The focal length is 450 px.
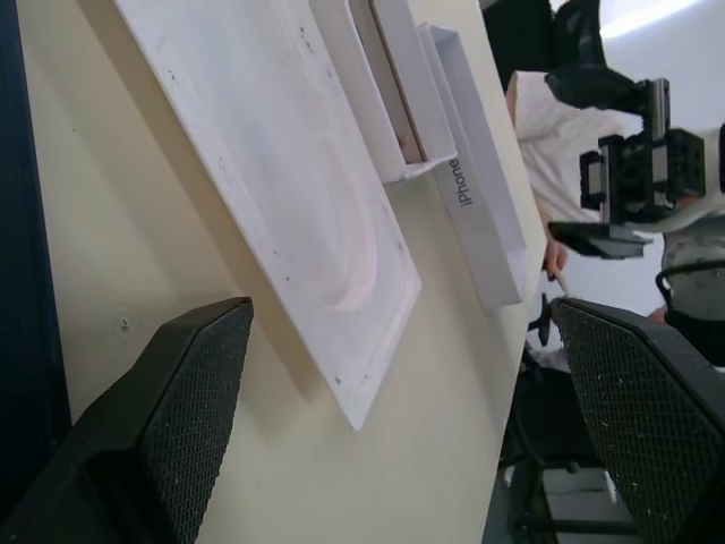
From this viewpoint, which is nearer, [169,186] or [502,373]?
[169,186]

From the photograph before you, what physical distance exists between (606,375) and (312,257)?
3.30 inches

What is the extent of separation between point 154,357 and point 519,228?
357mm

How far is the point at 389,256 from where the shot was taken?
183 millimetres

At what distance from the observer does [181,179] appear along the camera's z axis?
0.100 m

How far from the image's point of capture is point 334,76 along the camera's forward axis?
0.181m

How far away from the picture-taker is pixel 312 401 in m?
0.121

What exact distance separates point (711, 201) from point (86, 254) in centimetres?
30.1

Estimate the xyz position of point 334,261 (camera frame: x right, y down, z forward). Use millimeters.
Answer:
(-9, -4, 147)

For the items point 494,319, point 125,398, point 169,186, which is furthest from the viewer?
point 494,319

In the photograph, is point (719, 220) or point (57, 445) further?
point (719, 220)

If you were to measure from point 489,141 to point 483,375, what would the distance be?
192 millimetres

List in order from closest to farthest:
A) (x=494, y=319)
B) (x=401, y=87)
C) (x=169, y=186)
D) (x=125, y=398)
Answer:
(x=125, y=398)
(x=169, y=186)
(x=401, y=87)
(x=494, y=319)

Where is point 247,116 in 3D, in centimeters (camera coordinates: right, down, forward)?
(-3.1, -4.3, 12.1)

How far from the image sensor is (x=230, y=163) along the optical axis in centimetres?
10.9

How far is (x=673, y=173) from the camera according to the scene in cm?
24.6

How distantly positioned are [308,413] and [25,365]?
69 mm

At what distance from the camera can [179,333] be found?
0.245 ft

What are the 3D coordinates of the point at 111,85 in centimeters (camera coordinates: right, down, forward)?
(-5.2, -3.9, 9.1)

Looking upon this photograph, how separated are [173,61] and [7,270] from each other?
0.195 ft

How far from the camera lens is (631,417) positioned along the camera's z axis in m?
0.072

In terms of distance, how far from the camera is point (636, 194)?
0.887 ft
